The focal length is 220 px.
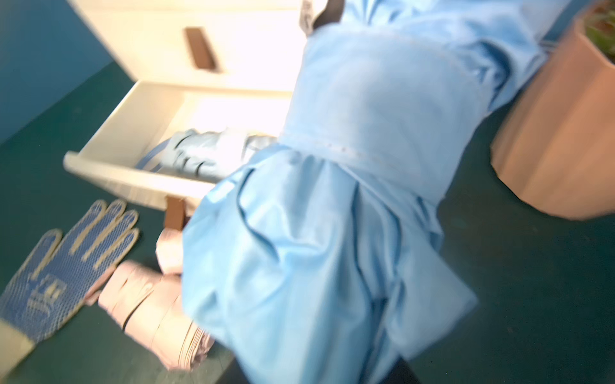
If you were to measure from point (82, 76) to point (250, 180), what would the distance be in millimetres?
813

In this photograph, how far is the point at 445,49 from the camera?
7.7 centimetres

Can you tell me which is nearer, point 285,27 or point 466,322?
point 285,27

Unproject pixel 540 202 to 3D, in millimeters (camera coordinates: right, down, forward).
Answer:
(313, 23, 286)

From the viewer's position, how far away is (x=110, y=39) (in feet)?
0.820

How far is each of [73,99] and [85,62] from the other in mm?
104

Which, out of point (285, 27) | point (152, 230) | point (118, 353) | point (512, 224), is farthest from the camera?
point (152, 230)

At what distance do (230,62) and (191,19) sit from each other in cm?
4.7

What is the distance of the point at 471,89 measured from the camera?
0.080m

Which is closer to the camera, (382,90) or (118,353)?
(382,90)

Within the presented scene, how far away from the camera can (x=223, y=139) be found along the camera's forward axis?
9.79 inches

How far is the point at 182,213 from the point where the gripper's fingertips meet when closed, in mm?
182

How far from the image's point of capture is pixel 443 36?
79 millimetres

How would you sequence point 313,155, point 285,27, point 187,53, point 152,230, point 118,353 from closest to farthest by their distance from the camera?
point 313,155 → point 285,27 → point 187,53 → point 118,353 → point 152,230

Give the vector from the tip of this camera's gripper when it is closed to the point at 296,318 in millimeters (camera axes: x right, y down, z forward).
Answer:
(-3, -19, -42)

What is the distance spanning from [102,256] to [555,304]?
0.614 metres

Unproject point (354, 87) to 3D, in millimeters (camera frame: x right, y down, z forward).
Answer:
(17, -32, 75)

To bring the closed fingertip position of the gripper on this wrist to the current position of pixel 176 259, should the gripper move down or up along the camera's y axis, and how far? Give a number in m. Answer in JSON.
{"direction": "down", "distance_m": 0.042}

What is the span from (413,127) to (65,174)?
0.615m

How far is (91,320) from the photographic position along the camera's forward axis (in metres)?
0.289

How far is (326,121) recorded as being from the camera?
0.075 m

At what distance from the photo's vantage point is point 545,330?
0.810 ft

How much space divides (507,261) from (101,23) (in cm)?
55.7

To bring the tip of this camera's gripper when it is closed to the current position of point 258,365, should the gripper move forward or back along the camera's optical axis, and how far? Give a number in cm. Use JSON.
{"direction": "back", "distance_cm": 4.0}

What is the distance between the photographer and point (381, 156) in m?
0.070

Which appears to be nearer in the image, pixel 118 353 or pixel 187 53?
pixel 187 53

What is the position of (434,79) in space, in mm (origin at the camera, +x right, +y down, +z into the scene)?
(46, -35, 76)
